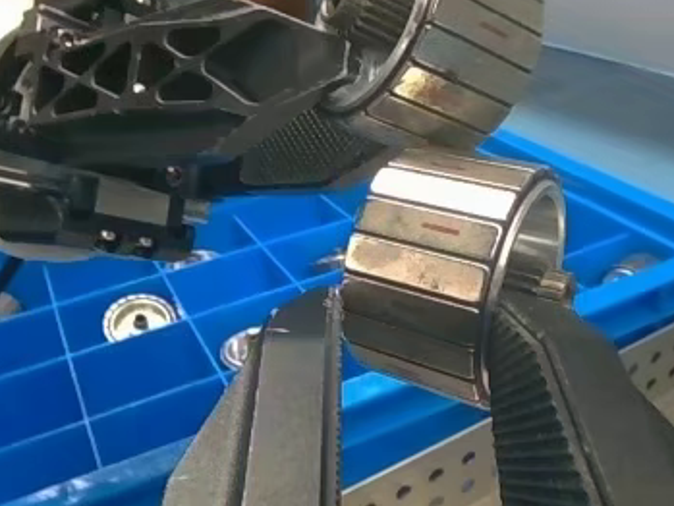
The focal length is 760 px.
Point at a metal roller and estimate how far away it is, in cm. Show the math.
Location: (454, 228)
Edge pixels: (421, 385), (495, 161)
Apparent span = sqrt((495 - 421)^2 + (385 - 161)^2) = 236 px
True span: about 3.3 cm
Distance = focal length * true span / apparent span = 760 * 3.3 / 236 = 10.6 cm
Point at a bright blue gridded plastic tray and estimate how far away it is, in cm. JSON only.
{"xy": [20, 466], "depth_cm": 30.0}
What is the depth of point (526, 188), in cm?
10.3
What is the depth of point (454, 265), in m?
0.098
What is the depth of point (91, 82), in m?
0.146
